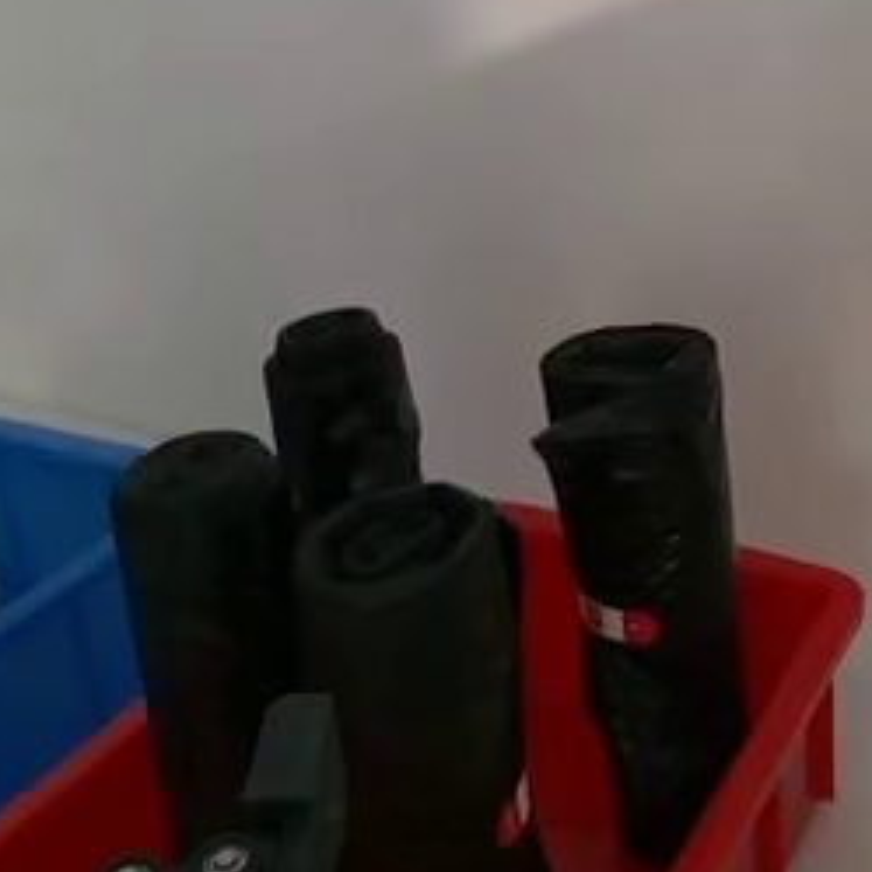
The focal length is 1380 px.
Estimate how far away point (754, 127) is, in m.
0.491
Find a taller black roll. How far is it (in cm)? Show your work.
Position in the image: (341, 407)
Endpoints: (275, 425), (411, 393)
Size in the image = √((411 - 275)² + (425 - 393)²) = 140 px
True size ≈ 4.0 cm
Depth = focal length · true size / size in the image = 1380 · 4.0 / 140 = 39.4 cm
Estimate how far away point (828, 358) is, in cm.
51.0
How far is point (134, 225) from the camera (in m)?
0.662
